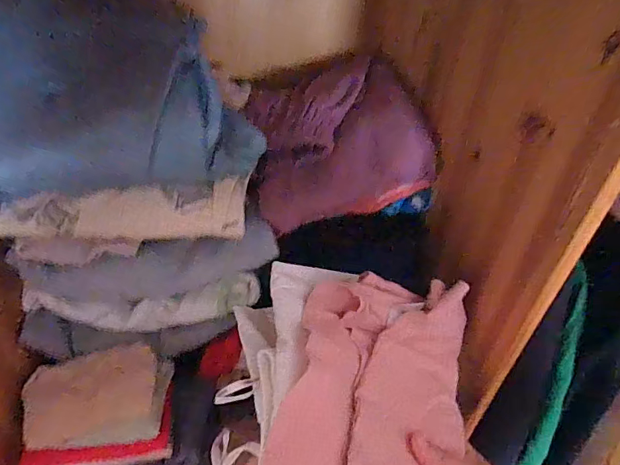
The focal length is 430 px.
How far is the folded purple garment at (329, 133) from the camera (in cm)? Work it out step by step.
Edge pixels: (255, 193), (432, 134)
Physical size: about 23.6 cm
Size in the image = sqrt((432 - 255)^2 + (193 - 134)^2) = 187 px
Distance from the camera = focal length * physical size / size in the image = 430 * 23.6 / 187 = 54.3 cm
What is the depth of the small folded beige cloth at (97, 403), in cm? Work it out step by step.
Edge pixels: (21, 397), (170, 383)
Physical size: about 15.6 cm
Size in the image = sqrt((170 - 21)^2 + (397 - 383)^2) = 150 px
Distance from the camera = focal length * physical size / size in the image = 430 * 15.6 / 150 = 44.7 cm
